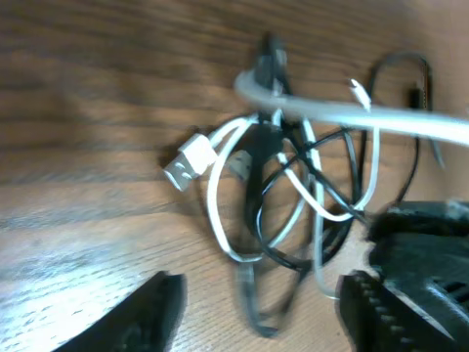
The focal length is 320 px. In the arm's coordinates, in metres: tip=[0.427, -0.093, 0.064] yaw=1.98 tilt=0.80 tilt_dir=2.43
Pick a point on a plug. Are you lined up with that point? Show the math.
Plug: at (187, 167)
Going straight down, the gripper lands at: (156, 231)
Offset right in the image ≈ 0.015 m
Offset up in the image ≈ 0.029 m
Image right, in the arm's axes = (cos(yaw), sin(yaw)) = (cos(1.98), sin(1.98)) = (-0.398, 0.917)
Image up, in the arm's axes = (-sin(yaw), cos(yaw)) = (-0.917, -0.398)
Move = offset right × image right + offset up × image up = 0.015 × (-0.398, 0.917) + 0.029 × (-0.917, -0.398) = (-0.033, 0.002) m
Goal = tip + move = (0.427, -0.093) + (-0.033, 0.002) = (0.394, -0.091) m
Distance to move = √((-0.033)² + 0.002²) = 0.033 m
Lined up (within 0.02 m)? 0.033 ≥ 0.02, so no
